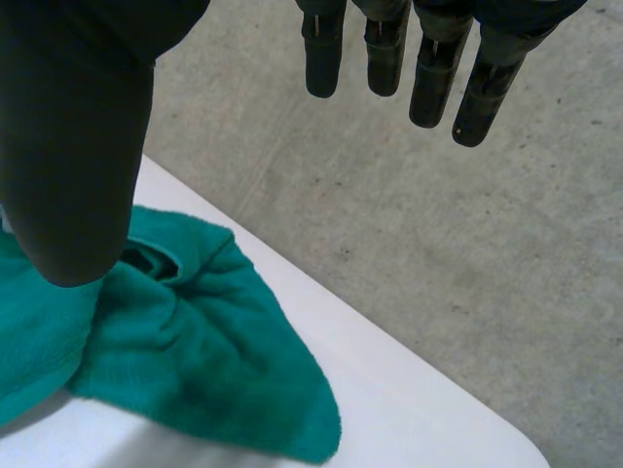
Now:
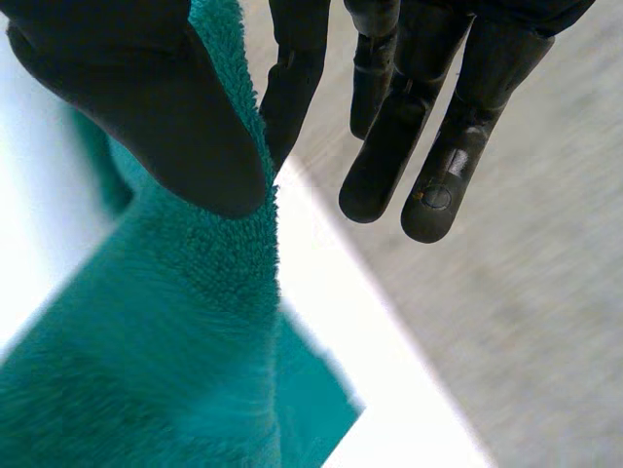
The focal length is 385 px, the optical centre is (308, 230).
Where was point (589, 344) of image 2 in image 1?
[537, 274]
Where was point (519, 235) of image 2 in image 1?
[449, 204]
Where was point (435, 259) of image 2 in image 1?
[388, 251]
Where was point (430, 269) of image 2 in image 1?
[387, 261]
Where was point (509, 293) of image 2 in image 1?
[460, 257]
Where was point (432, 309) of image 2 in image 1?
[402, 296]
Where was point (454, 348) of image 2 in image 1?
[433, 323]
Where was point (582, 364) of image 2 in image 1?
[538, 293]
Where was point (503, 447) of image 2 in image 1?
[506, 391]
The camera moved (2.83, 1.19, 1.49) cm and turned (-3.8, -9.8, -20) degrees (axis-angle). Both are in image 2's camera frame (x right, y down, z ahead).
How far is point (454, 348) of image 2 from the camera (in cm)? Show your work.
Same point in image 1: (433, 323)
Lens distortion: small
Corrected for the turn = (433, 323) rotated by (3.8, 9.8, 20) degrees = (468, 352)
Parallax in x = 468 − 454 = 14 px
Pixels from centre = 468 − 308 = 160 px
Depth = (focal length × move right − pixels from centre × move ahead) / parallax = (385 × 2.83 − 160 × 1.49) / 14 = (1089.55 − 238.4) / 14 = 851.15 / 14 = 60.8 cm
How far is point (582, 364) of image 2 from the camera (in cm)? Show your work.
Same point in image 1: (538, 293)
Lens distortion: small
Corrected for the turn = (538, 293) rotated by (3.8, 9.8, 20) degrees = (595, 368)
Parallax in x = 595 − 582 = 13 px
Pixels from centre = 595 − 308 = 287 px
Depth = (focal length × move right − pixels from centre × move ahead) / parallax = (385 × 2.83 − 287 × 1.49) / 13 = (1089.55 − 427.63) / 13 = 661.92 / 13 = 50.9 cm
